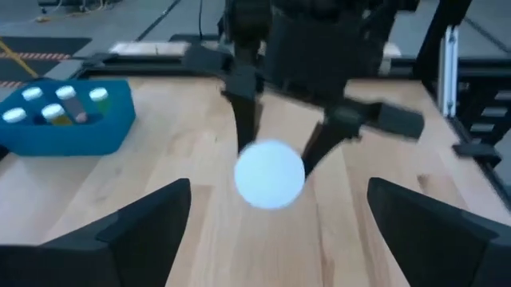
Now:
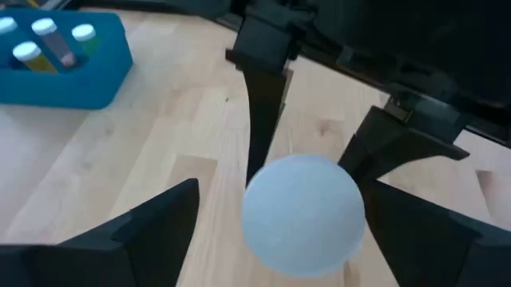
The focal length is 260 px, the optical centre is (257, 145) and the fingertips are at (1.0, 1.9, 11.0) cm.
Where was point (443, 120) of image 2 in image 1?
[350, 117]
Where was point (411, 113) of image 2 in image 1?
[331, 117]
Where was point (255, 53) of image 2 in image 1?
[237, 90]
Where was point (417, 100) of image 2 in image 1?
[334, 109]
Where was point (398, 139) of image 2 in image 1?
[324, 134]
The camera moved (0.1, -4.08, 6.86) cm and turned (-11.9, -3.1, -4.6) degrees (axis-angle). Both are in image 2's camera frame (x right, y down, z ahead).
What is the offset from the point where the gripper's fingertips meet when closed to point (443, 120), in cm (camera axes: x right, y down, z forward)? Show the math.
In image 1: (350, 117)
Lens distortion: small
Without the rotation = (350, 117) rotated by (11.9, 3.1, 4.6) degrees = (375, 68)
Parallax in x = 375 - 443 = -68 px
Pixels from centre = 375 - 257 = 118 px
Depth = (focal length * move right - pixels from centre * move ahead) / parallax = (260 * 0.1 - 118 * 6.86) / (-68) = (26 - 809.48) / (-68) = -783.48 / (-68) = 11.5 cm
Right of the camera = (x - centre x) * depth / focal length = (443 - 257) * 11.5 / 260 = 8.2 cm
Down from the camera = (y - centre y) * depth / focal length = (120 - 145) * 11.5 / 260 = -1.1 cm
Offset = (right, down, depth) - fingertips = (8.2, -1.1, 11.5) - (1.0, 1.9, 11.0) = (7.2, -3.0, 0.5) cm
Would closing now pinch that exact spot? no
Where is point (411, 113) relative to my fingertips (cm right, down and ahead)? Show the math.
In image 1: (331, 117)
Lens distortion: small
Without the rotation = (331, 117) rotated by (11.9, 3.1, 4.6) degrees = (355, 66)
Parallax in x = 355 - 411 = -56 px
Pixels from centre = 355 - 257 = 98 px
Depth = (focal length * move right - pixels from centre * move ahead) / parallax = (260 * 0.1 - 98 * 6.86) / (-56) = (26 - 672.28) / (-56) = -646.28 / (-56) = 11.5 cm
Right of the camera = (x - centre x) * depth / focal length = (411 - 257) * 11.5 / 260 = 6.8 cm
Down from the camera = (y - centre y) * depth / focal length = (113 - 145) * 11.5 / 260 = -1.4 cm
Offset = (right, down, depth) - fingertips = (6.8, -1.4, 11.5) - (1.0, 1.9, 11.0) = (5.8, -3.3, 0.5) cm
Would closing now pinch that exact spot? no
